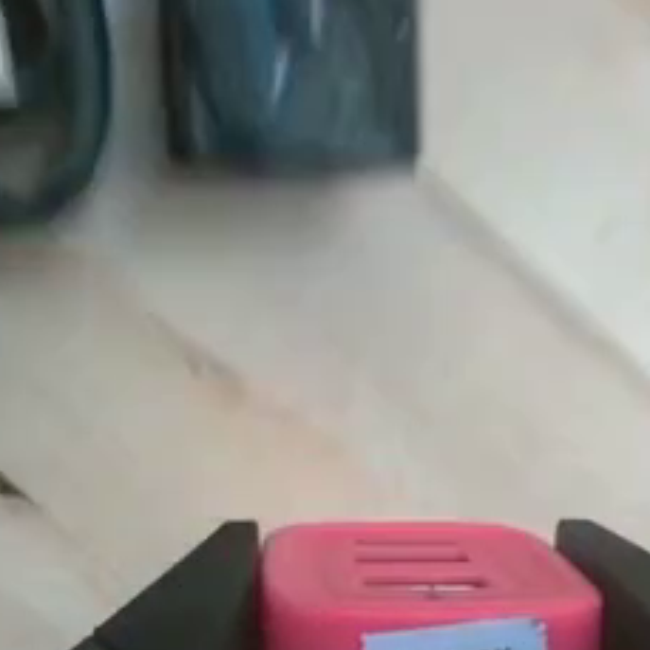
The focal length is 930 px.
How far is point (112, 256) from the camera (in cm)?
13.4
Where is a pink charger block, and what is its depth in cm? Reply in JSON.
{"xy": [410, 625], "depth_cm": 7.7}
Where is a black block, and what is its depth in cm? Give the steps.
Position in the image: (290, 24)
Endpoints: (163, 28), (415, 28)
Size in the image = 415 − 163 = 252 px
Real size ≈ 3.0 cm
Depth = focal length × real size ÷ size in the image = 930 × 3.0 ÷ 252 = 11.1 cm
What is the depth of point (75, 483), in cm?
13.7
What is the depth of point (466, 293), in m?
0.151
